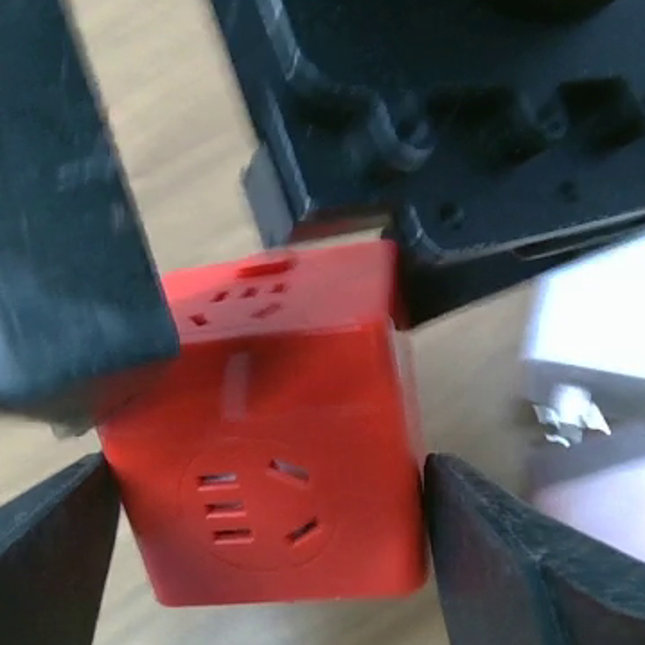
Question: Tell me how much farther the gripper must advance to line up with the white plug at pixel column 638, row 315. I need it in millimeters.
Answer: 66 millimeters

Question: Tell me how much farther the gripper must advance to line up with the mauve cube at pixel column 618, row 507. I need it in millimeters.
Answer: 13 millimeters

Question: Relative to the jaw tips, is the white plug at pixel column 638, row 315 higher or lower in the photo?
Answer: higher

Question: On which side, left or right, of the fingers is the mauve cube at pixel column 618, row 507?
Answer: right

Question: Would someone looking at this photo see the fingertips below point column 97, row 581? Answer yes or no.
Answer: no

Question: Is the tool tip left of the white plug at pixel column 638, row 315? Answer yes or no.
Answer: yes

